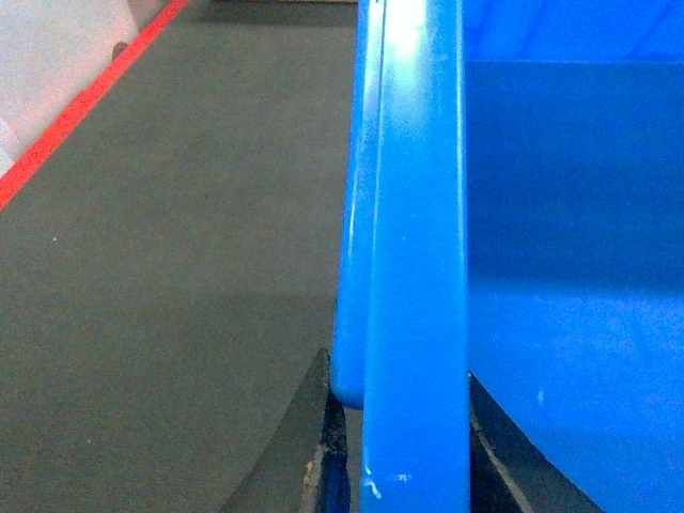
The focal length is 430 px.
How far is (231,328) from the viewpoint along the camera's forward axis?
407 mm

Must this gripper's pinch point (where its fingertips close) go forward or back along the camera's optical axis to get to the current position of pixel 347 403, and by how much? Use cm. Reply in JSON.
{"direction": "back", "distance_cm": 2.6}

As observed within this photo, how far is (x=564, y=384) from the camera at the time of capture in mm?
218

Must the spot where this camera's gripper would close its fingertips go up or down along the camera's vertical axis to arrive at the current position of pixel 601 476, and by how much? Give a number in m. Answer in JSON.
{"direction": "down", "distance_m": 0.075}

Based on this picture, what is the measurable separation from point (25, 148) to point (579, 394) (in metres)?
0.756

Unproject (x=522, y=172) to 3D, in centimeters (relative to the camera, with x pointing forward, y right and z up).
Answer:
(24.9, 9.8, 5.5)

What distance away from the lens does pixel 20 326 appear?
0.417 metres

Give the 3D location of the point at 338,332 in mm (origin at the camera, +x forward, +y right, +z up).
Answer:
(78, -2, -12)

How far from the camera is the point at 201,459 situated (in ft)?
1.080

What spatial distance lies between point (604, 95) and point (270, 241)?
0.344 meters

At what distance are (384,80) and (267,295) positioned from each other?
0.370 metres

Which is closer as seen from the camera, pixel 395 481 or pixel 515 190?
pixel 395 481

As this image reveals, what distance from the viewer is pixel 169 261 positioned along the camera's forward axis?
18.49 inches

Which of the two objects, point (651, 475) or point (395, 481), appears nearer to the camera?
point (395, 481)

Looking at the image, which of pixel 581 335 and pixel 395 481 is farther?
pixel 581 335

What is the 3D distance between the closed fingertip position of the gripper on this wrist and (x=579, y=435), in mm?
157

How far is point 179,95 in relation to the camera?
2.362 ft

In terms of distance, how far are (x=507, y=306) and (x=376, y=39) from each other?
0.604 feet

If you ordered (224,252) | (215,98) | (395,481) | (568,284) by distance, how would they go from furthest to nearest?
(215,98), (224,252), (568,284), (395,481)

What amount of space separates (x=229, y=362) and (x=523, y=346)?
25.6 centimetres

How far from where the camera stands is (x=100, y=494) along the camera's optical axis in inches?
12.39

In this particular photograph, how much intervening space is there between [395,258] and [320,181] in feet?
1.649

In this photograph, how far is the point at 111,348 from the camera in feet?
1.299

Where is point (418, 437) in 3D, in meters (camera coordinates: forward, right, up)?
(0.062, 0.010, -0.025)

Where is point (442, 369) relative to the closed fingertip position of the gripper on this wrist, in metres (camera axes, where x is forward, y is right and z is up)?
(-0.036, 0.005, 0.007)

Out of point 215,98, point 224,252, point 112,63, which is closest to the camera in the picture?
point 224,252

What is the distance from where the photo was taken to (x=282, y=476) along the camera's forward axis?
0.217 feet
